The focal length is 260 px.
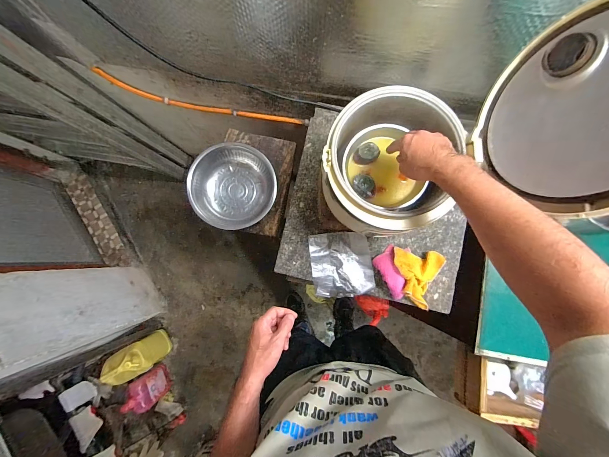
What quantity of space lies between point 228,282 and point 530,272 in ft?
4.52

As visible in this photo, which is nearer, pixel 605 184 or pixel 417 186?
pixel 605 184

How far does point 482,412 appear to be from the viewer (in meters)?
0.65

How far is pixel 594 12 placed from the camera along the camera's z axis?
1.044 ft

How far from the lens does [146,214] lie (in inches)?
58.70

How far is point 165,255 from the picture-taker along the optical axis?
146.6 cm

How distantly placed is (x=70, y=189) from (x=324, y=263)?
1.52 m

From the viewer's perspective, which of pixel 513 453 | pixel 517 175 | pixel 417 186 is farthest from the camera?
pixel 417 186

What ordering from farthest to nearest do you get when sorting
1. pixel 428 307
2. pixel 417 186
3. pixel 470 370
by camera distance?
pixel 470 370 > pixel 428 307 > pixel 417 186

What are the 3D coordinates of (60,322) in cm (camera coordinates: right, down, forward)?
(-77.4, 29.8, 82.0)

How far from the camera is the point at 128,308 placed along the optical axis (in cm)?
113.1

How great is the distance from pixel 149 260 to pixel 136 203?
1.130 ft

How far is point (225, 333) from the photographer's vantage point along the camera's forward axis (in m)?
1.43

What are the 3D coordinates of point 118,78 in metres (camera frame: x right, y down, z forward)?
(-0.570, -0.460, 0.791)

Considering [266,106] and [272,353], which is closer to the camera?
[272,353]

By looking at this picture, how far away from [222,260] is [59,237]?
78.9 cm

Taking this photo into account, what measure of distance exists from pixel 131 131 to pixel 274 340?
3.528 feet

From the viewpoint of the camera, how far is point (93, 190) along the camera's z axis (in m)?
1.42

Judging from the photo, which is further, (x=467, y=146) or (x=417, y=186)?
(x=417, y=186)

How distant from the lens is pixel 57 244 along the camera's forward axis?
128.4cm

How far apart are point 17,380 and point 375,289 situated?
1.06 m

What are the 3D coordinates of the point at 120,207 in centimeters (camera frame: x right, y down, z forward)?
(-104.8, -11.8, 146.6)

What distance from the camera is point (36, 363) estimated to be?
74.1 centimetres
